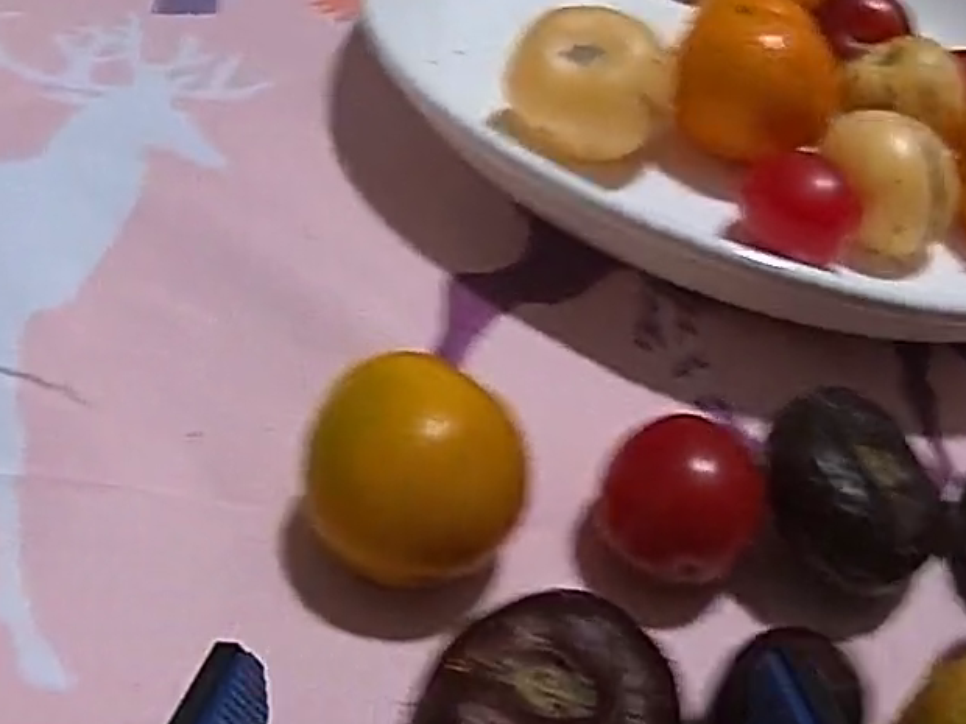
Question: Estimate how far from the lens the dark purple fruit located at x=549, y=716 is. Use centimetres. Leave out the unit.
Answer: 13.2

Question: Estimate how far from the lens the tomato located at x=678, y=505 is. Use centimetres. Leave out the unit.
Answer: 15.7

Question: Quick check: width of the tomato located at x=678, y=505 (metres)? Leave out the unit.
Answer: 0.028

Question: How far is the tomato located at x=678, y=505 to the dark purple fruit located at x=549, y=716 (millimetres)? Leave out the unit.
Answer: 44

